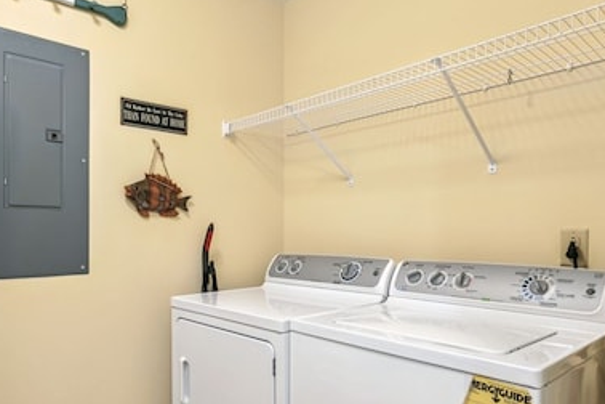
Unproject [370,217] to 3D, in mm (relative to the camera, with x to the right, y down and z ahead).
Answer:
(318, 80, 2178)

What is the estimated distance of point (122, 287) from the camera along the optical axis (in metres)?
1.85

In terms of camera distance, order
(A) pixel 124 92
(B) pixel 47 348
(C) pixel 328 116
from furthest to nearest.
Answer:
(C) pixel 328 116, (A) pixel 124 92, (B) pixel 47 348

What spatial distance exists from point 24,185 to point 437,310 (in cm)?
160

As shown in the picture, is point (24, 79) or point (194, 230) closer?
point (24, 79)

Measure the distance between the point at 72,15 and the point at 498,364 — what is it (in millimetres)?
1930

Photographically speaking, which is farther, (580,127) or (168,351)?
(168,351)

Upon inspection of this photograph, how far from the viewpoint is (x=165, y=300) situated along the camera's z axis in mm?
2001

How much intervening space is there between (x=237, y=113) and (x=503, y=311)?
62.5 inches

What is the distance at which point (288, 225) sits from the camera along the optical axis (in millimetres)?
2573

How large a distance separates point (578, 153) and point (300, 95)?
1420 mm

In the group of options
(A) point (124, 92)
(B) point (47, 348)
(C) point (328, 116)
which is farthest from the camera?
(C) point (328, 116)

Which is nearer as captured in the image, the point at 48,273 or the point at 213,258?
the point at 48,273

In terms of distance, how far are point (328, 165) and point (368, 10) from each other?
0.77 metres

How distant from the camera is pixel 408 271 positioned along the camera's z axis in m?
1.76

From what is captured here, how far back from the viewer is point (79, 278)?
1722 mm

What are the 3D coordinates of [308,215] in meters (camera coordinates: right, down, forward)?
(0.02, 0.08, 2.46)

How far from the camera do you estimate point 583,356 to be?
112 centimetres

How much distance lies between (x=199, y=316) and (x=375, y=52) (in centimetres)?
148

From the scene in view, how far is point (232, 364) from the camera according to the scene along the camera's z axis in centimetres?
154

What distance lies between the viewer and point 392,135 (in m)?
2.13

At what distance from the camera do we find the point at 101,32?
6.11ft

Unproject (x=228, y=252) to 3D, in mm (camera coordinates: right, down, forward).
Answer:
(-399, 269, 2280)
